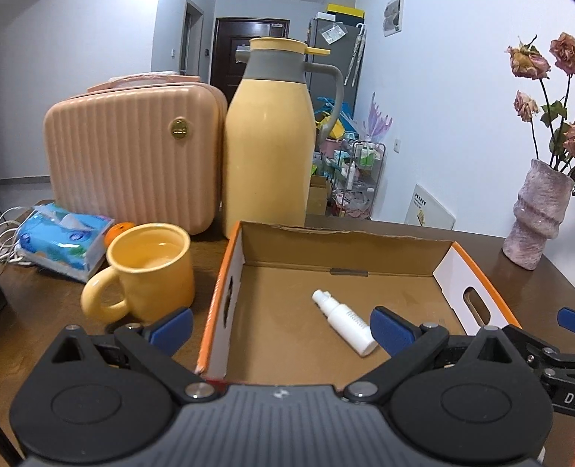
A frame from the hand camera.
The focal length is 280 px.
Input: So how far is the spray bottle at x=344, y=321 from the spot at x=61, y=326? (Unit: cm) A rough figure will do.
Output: About 34 centimeters.
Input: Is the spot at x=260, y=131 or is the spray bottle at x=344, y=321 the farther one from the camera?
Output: The spot at x=260, y=131.
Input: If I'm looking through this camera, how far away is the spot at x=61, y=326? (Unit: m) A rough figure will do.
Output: About 0.24 meters.
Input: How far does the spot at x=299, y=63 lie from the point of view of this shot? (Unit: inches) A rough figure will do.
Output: About 13 inches.
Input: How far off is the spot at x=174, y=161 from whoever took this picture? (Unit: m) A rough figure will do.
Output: About 0.36 meters.
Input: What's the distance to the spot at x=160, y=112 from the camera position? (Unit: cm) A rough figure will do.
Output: About 32 centimeters.
